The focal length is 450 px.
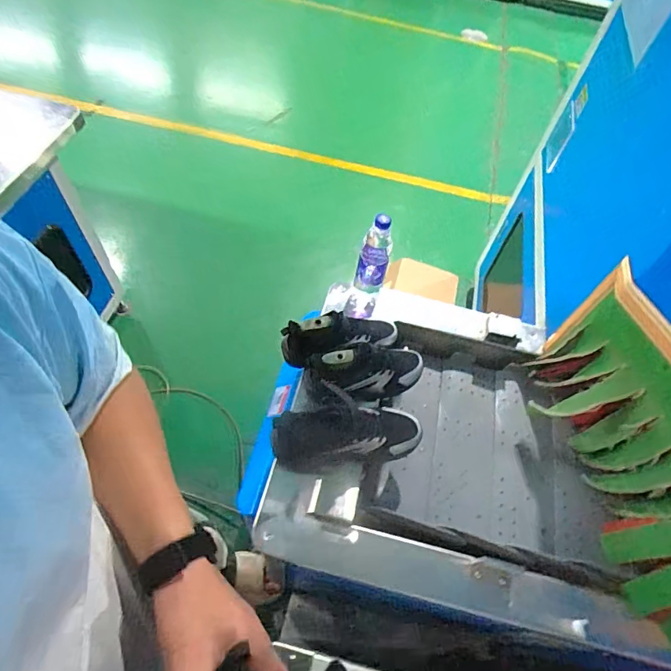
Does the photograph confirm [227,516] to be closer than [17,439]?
No

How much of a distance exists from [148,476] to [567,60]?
111.57 inches

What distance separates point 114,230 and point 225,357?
0.74 m

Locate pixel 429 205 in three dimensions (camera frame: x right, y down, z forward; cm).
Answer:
(47.2, -65.4, 228.6)

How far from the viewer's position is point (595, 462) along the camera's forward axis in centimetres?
87.8

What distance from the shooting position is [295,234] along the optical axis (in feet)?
7.08

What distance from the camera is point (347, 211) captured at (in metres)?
2.23

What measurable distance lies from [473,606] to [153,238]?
6.250 feet

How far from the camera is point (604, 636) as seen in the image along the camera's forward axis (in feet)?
2.41

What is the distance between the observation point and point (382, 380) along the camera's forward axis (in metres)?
0.89

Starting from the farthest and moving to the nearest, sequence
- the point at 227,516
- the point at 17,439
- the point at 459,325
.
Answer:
1. the point at 227,516
2. the point at 459,325
3. the point at 17,439

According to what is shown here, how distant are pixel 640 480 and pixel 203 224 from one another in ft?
6.35

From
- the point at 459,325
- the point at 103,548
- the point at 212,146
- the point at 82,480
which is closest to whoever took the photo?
the point at 82,480

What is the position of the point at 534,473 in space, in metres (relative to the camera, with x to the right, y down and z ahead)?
(0.405, 0.280, 0.922)

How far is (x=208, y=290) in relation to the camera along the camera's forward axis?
6.846 feet

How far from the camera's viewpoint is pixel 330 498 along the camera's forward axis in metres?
0.78

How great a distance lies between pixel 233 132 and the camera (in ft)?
7.57

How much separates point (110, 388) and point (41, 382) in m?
0.17

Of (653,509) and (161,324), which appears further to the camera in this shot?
(161,324)

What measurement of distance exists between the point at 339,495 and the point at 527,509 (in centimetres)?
38.1

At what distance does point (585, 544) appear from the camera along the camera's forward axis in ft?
2.70

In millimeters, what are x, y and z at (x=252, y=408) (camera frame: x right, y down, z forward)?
(-360, 319, 1973)
